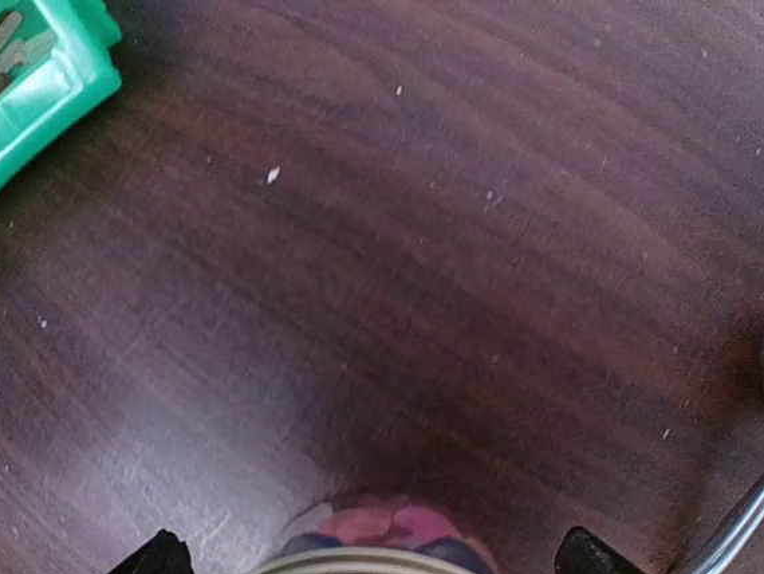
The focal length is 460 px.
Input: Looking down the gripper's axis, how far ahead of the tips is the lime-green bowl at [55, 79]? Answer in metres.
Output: ~0.08 metres
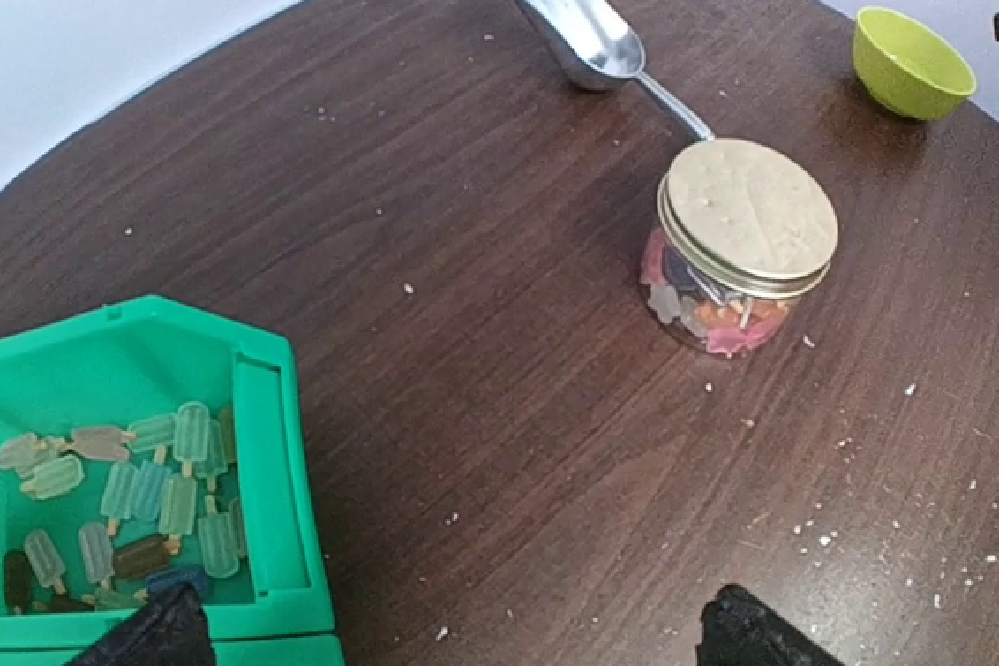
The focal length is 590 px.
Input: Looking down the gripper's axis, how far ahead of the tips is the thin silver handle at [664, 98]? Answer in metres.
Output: ~0.30 metres
